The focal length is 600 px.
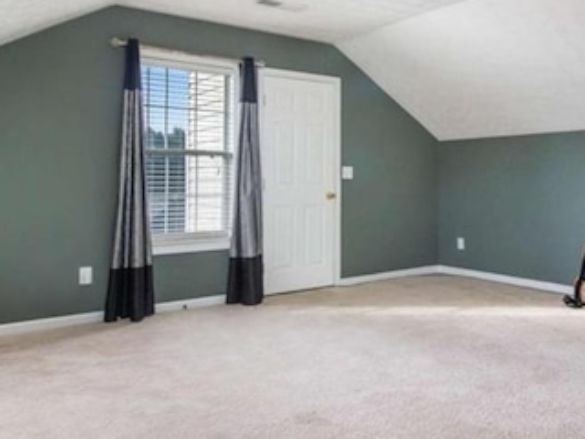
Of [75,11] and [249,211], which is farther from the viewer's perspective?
[249,211]

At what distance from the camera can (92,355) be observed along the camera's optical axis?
3813mm

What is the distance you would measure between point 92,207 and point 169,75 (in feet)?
3.97

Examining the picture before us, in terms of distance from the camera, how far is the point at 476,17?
4.37 meters

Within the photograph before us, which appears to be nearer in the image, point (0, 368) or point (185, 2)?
point (0, 368)

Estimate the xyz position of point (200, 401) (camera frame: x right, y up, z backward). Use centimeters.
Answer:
(-42, -86, -298)

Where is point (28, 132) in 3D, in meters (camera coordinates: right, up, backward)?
(-1.79, 0.61, -4.43)

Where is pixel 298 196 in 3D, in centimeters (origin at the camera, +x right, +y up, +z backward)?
(8, 22, -565)

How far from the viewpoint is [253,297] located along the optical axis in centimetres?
513

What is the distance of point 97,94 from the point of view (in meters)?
4.65

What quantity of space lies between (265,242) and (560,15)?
10.1 feet

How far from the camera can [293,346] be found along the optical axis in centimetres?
386

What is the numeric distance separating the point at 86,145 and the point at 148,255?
3.02 ft

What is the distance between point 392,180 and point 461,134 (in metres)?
0.92

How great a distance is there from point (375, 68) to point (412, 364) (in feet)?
11.1

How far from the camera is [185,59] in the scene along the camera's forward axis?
16.3 ft

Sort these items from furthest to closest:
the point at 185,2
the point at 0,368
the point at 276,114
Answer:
the point at 276,114 → the point at 185,2 → the point at 0,368

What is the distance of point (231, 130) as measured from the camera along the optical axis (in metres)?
5.23

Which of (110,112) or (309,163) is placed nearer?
(110,112)

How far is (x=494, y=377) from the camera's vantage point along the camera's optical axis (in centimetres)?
310

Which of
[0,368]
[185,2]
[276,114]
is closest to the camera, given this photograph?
[0,368]

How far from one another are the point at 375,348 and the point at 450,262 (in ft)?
10.1

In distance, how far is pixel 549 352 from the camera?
138 inches
